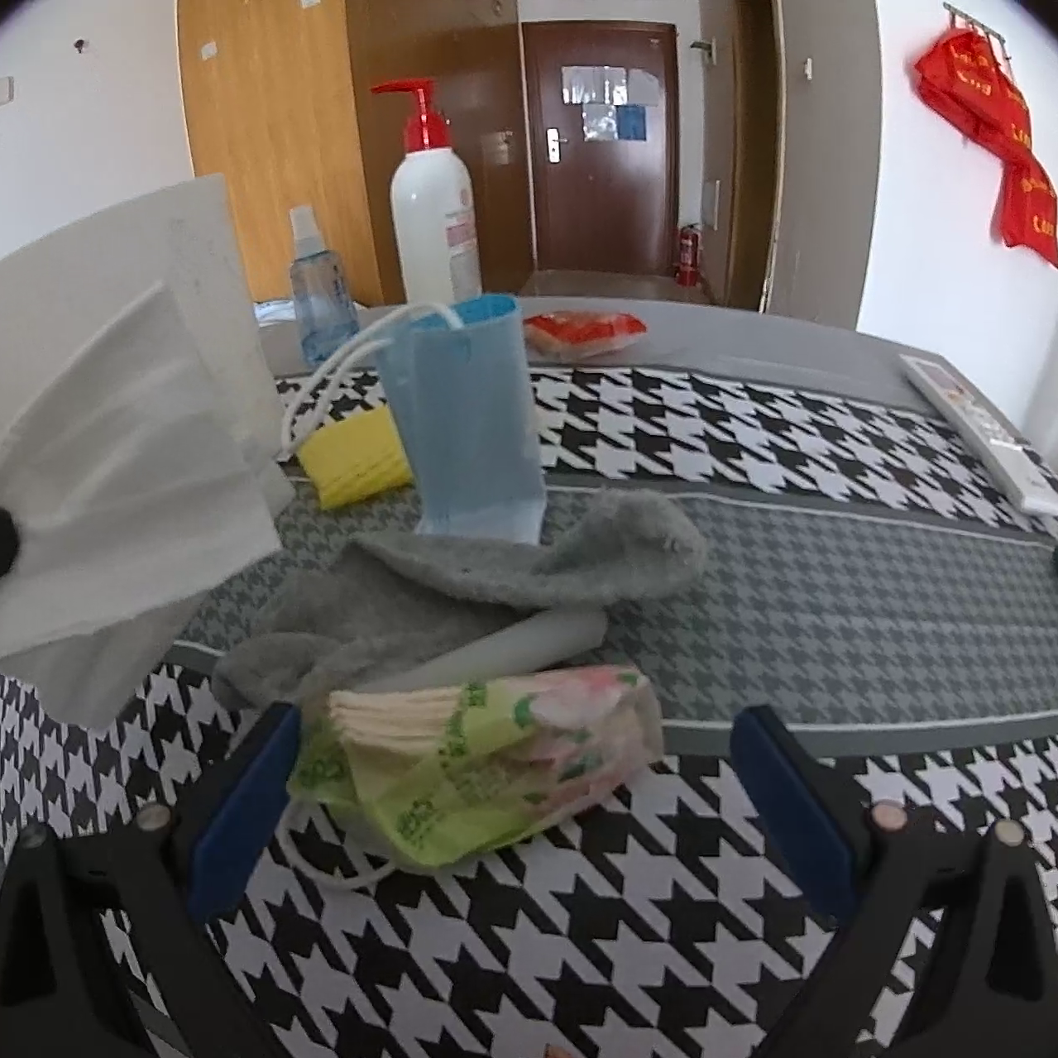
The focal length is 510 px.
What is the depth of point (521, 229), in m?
2.806
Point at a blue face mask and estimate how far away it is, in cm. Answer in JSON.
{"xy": [456, 386], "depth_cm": 13.8}
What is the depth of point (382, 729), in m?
0.098
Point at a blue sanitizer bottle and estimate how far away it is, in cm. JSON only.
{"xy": [322, 303], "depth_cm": 31.8}
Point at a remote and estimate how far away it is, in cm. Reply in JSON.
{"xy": [924, 371], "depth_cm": 27.8}
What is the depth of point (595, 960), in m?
0.091
